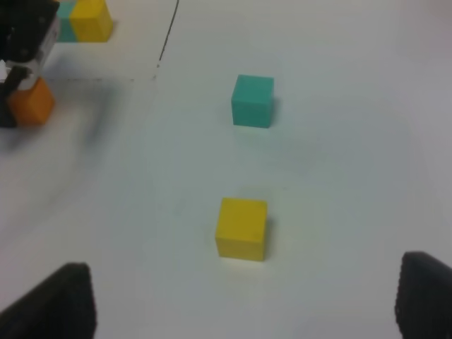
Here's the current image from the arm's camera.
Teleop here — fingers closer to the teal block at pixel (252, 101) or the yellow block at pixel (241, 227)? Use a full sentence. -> Comparing distances from the fingertips to the teal block at pixel (252, 101) and to the yellow block at pixel (241, 227), the shorter one belongs to the yellow block.
